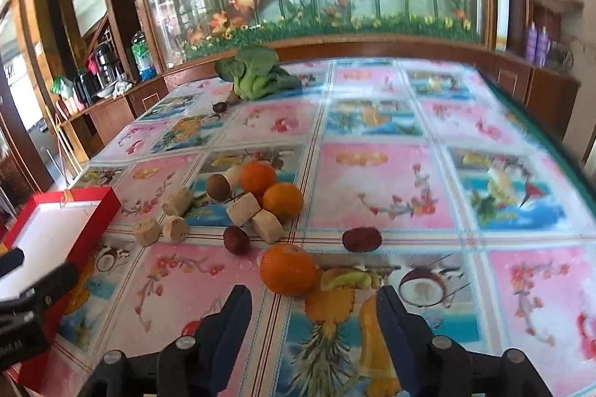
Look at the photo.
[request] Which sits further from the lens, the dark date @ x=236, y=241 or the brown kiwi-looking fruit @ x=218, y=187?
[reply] The brown kiwi-looking fruit
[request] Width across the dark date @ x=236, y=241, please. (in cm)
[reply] 2.0 centimetres
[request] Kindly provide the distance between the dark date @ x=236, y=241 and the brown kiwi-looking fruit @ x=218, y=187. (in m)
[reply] 0.072 metres
